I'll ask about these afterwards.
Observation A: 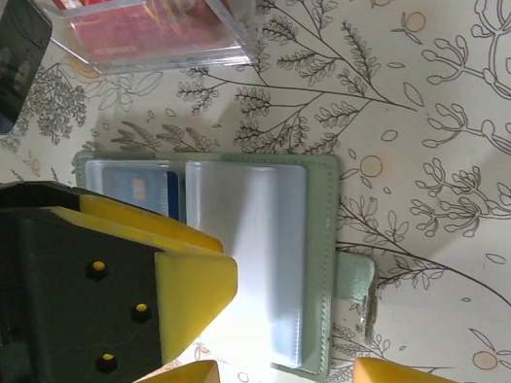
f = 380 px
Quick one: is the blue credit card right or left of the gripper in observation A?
left
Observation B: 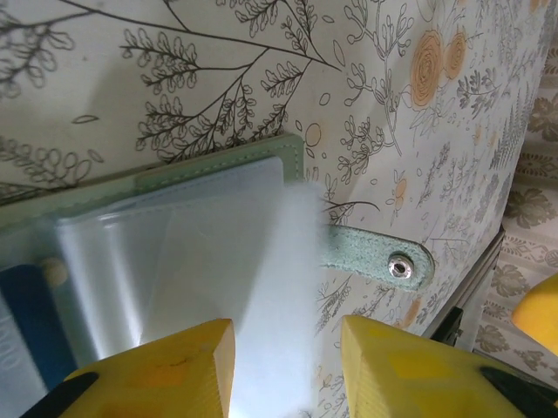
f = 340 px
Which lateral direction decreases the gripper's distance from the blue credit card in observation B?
left
